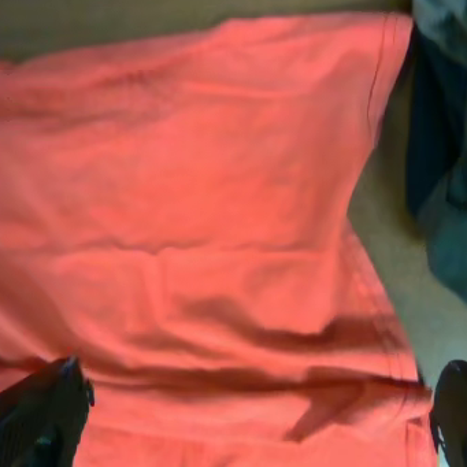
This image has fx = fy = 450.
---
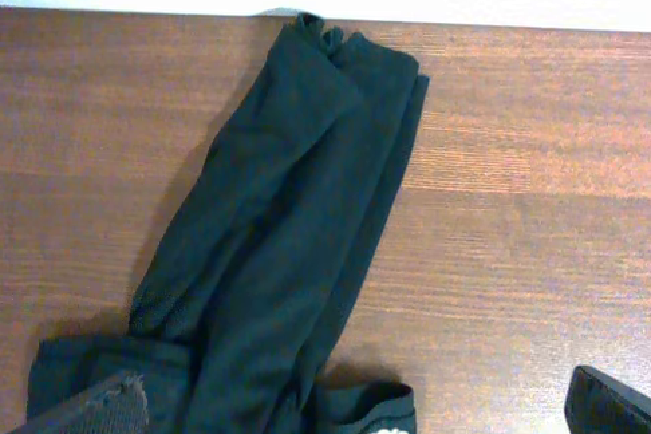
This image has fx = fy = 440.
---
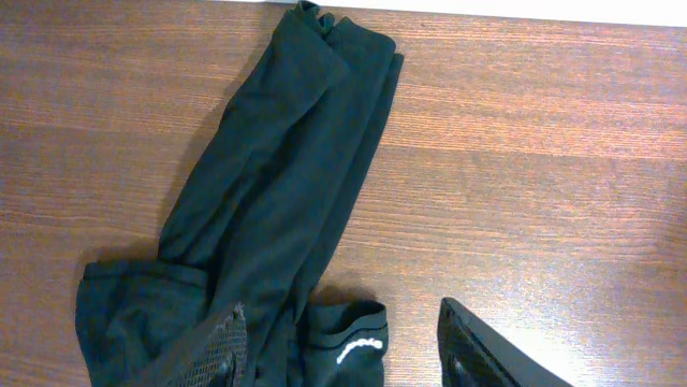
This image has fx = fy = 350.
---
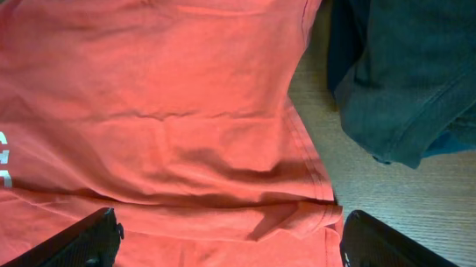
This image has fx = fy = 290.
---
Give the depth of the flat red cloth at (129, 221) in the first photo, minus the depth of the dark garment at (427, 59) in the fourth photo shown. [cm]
10.8 cm.

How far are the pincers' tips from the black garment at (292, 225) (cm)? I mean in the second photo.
24.7 cm.

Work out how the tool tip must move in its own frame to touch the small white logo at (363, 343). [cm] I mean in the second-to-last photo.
1.8 cm to the right, 19.2 cm down, 15.6 cm forward.

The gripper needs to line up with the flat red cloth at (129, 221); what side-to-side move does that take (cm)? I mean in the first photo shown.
9.0 cm to the left.

